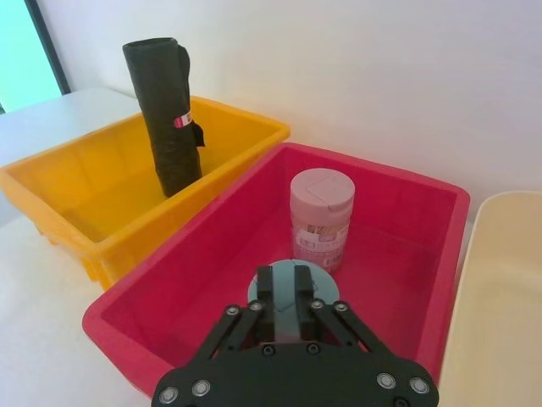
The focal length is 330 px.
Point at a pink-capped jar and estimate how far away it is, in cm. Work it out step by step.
Location: (319, 216)
Endpoints: (290, 213), (348, 224)
Apparent size = sqrt((348 - 290)^2 + (224 - 213)^2) = 59 px
Physical size: about 4.6 cm
Distance = focal length * physical size / apparent size = 330 * 4.6 / 59 = 25.7 cm
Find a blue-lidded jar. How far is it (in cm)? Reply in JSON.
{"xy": [326, 282], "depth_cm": 18.2}
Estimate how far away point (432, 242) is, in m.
0.299
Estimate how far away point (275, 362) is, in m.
0.109
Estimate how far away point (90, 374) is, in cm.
23.2
